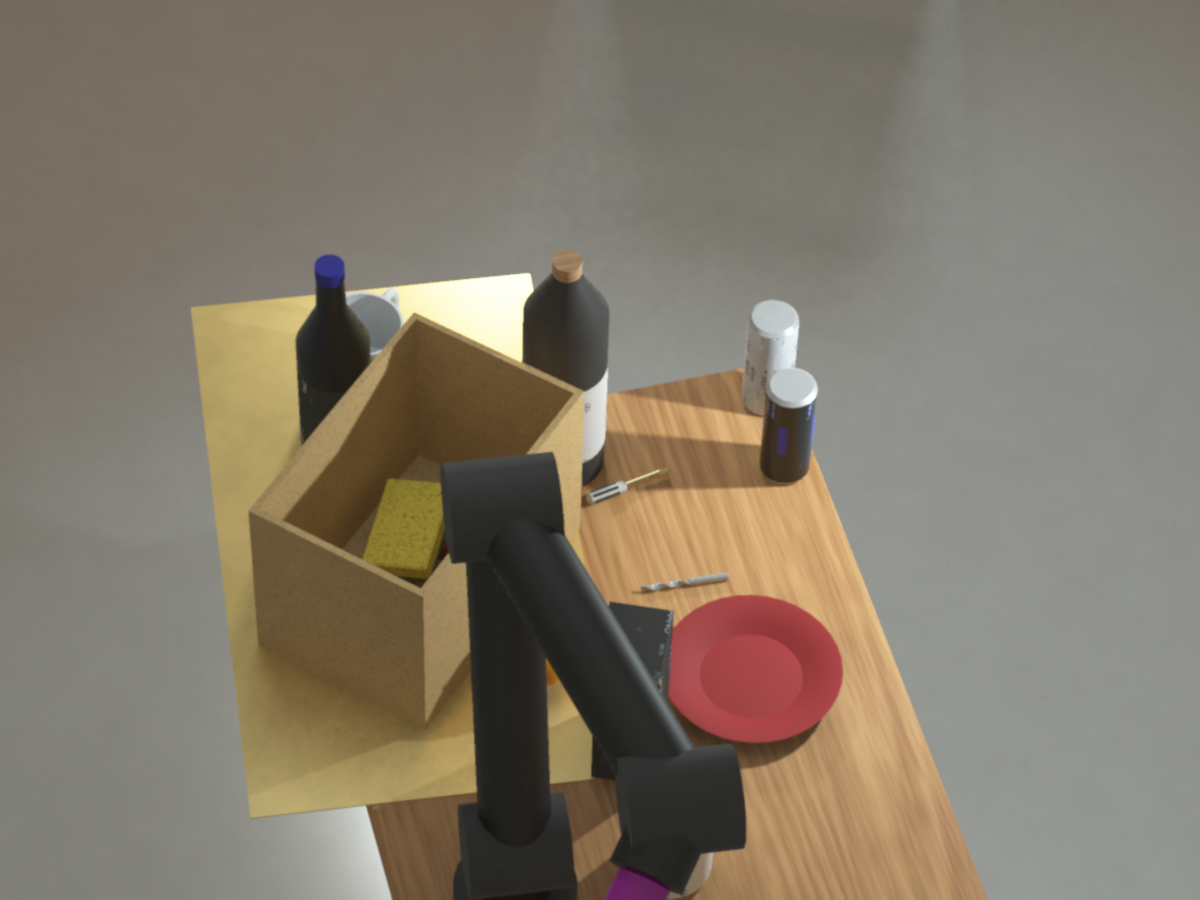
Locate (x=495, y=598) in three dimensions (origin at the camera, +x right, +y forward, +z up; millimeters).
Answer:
(-93, 3543, -132)

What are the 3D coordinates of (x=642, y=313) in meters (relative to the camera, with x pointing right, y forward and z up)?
(0.055, 5.197, 0.178)

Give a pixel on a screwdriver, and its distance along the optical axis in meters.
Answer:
(619, 487), 4.149 meters

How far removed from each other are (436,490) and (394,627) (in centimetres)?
24.6

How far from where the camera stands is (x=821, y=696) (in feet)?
13.072

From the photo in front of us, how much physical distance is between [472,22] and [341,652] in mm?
1772

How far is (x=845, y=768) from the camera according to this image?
3947 mm

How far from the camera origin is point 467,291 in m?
4.329

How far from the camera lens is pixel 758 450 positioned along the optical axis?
420.0cm

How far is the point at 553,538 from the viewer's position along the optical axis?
348.2 cm

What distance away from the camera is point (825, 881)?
3862mm

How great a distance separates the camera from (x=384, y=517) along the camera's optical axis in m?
4.055

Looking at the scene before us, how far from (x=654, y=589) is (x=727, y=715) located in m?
0.173

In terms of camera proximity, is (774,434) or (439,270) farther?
(439,270)

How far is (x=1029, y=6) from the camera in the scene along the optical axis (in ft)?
18.282

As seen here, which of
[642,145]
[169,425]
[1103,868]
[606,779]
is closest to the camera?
[606,779]

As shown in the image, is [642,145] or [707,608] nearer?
[707,608]

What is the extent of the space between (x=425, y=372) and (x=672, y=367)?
1106 mm
